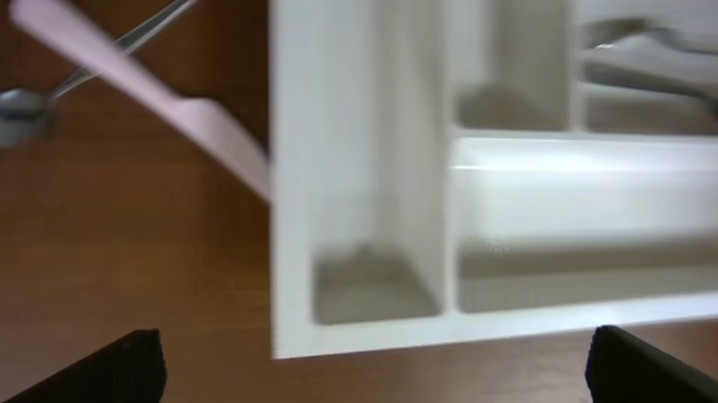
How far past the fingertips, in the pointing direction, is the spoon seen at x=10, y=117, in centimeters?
16.0 cm
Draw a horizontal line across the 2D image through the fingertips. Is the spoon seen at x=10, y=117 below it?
no
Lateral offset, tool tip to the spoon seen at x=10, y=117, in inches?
left 7.7 in
